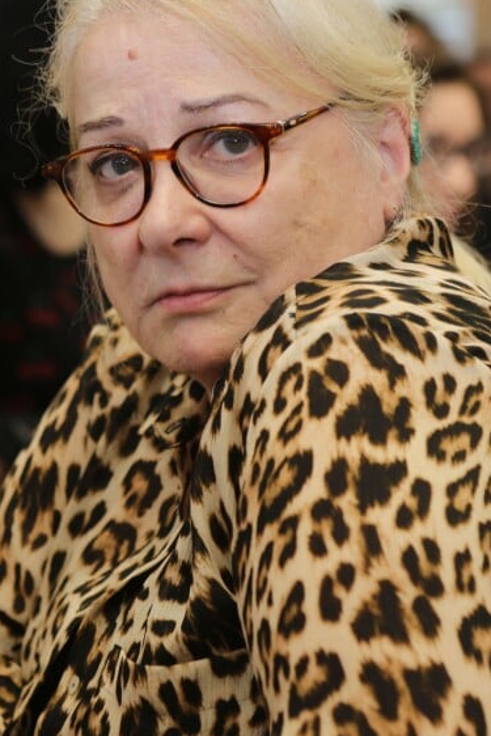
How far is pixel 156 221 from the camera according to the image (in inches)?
49.0

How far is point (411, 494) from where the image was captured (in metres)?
0.90

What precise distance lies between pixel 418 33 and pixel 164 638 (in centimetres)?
352

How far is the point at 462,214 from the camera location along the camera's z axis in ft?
5.67

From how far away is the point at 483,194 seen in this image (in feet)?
14.4

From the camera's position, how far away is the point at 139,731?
1149 mm

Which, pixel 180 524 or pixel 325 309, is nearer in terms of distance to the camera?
pixel 325 309

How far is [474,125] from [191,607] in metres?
3.50

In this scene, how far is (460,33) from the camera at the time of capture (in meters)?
8.28

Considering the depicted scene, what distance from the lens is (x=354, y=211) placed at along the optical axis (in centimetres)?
129

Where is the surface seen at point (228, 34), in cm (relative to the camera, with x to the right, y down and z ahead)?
(-1, -29, 120)

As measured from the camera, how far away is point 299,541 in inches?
35.8

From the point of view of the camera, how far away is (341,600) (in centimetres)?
89

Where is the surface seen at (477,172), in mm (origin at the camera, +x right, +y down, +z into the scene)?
(735, -621, 4368)

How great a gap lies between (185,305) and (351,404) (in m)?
0.37

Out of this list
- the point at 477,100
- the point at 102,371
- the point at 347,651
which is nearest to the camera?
the point at 347,651

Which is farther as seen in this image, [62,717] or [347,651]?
[62,717]

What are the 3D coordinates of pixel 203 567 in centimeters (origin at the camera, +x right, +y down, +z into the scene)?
(-3, 16, 108)

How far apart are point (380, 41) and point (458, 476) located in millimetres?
561

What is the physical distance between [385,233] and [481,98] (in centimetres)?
329

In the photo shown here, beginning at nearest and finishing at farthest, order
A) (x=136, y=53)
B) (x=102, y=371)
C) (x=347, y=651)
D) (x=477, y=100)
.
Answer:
(x=347, y=651) → (x=136, y=53) → (x=102, y=371) → (x=477, y=100)

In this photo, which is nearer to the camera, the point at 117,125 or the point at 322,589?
the point at 322,589

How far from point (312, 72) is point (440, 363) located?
0.40 m
